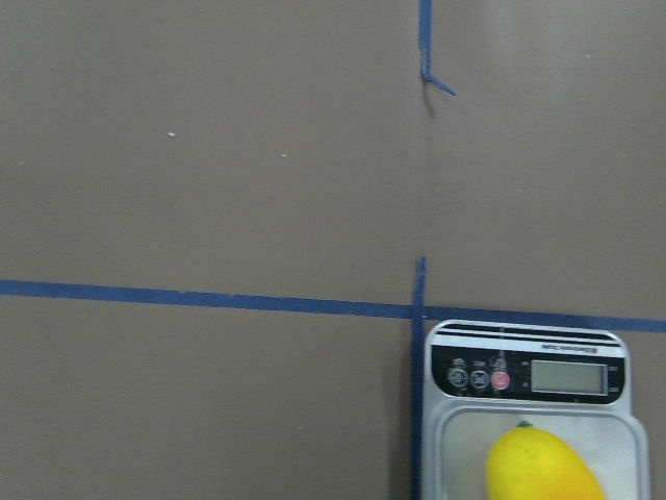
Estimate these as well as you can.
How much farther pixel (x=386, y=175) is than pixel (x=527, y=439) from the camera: 60 millimetres.
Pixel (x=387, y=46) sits 361 millimetres from the camera.
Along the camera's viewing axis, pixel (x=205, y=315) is 331 millimetres out.
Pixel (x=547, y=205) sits 362 millimetres from the camera.
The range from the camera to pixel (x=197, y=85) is 344 millimetres.
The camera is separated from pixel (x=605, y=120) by 373 millimetres.
